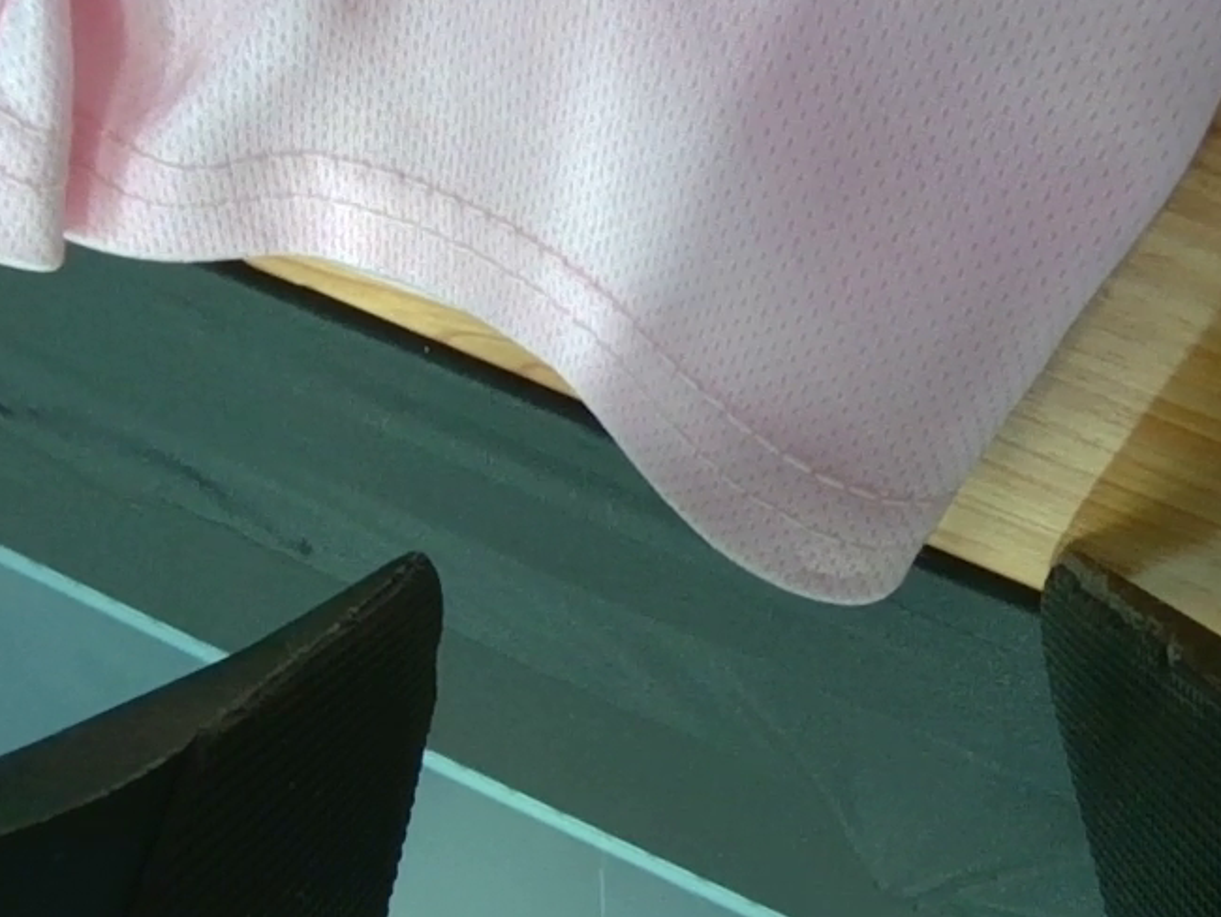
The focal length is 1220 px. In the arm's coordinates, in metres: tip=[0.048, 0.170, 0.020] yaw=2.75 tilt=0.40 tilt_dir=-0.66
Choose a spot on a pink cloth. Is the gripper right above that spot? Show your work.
Pink cloth: at (699, 44)
Spot straight below the gripper: (780, 489)
Gap right in the picture ~ -0.006 m
Gap up in the picture ~ 0.062 m
Picture right, in the arm's axes = (cos(yaw), sin(yaw)) = (cos(2.75), sin(2.75)) = (-0.924, 0.382)
Picture up, in the arm's axes = (-sin(yaw), cos(yaw)) = (-0.382, -0.924)
Move = gap right * picture right + gap up * picture up = -0.006 * (-0.924, 0.382) + 0.062 * (-0.382, -0.924) = (-0.018, -0.060) m
Goal = tip + move = (0.048, 0.170) + (-0.018, -0.060) = (0.030, 0.110) m
Distance to move = sqrt((-0.018)**2 + (-0.060)**2) = 0.063 m
Lined up (within 0.02 m)? 0.063 >= 0.02, so no
